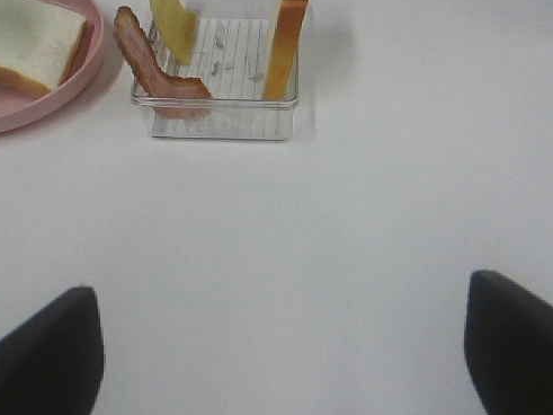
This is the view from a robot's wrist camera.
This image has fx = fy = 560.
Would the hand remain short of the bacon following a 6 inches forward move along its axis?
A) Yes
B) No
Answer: A
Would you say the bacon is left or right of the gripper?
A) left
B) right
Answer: A
